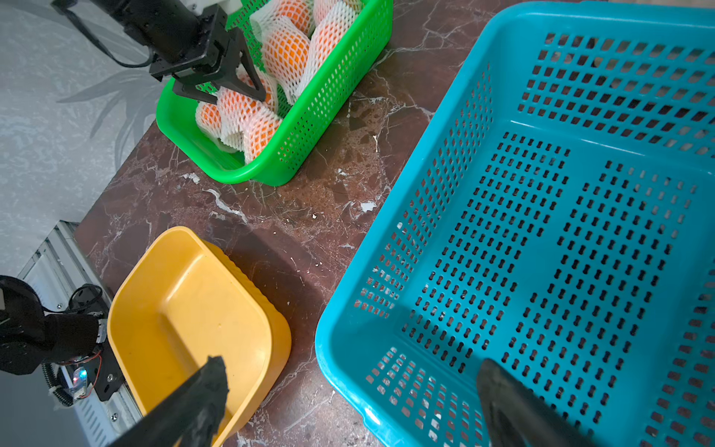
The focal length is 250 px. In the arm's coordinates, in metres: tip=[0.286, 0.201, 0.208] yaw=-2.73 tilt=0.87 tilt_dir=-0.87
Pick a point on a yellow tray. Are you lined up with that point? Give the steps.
Yellow tray: pixel (190, 311)
Where the gripper would land if lowered vertically: (408, 342)
Error right in the picture ≈ -0.311 m
Error up in the picture ≈ 0.032 m
Picture right, in the arm's axes = (cos(yaw), sin(yaw)) = (cos(-2.73), sin(-2.73)) = (-0.916, -0.400)
Picture up, in the arm's axes = (-sin(yaw), cos(yaw)) = (0.400, -0.916)
Move = error right × picture right + error up × picture up = -0.311 × (-0.916, -0.400) + 0.032 × (0.400, -0.916) = (0.298, 0.095) m
Goal = tip + move = (0.286, 0.201) + (0.298, 0.095) = (0.584, 0.296) m
Length of the move = √(0.298² + 0.095²) = 0.313 m
Lined up (within 0.02 m)? 0.313 ≥ 0.02, so no
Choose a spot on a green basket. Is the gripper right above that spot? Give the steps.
Green basket: pixel (353, 48)
Where the gripper would land if lowered vertically: (408, 342)
Error right in the picture ≈ -0.037 m
Error up in the picture ≈ 0.326 m
Picture right, in the arm's axes = (cos(yaw), sin(yaw)) = (cos(-2.73), sin(-2.73)) = (-0.916, -0.400)
Picture up, in the arm's axes = (-sin(yaw), cos(yaw)) = (0.400, -0.916)
Move = error right × picture right + error up × picture up = -0.037 × (-0.916, -0.400) + 0.326 × (0.400, -0.916) = (0.164, -0.284) m
Goal = tip + move = (0.286, 0.201) + (0.164, -0.284) = (0.450, -0.083) m
Length of the move = √(0.164² + (-0.284)²) = 0.328 m
Lined up (within 0.02 m)? 0.328 ≥ 0.02, so no
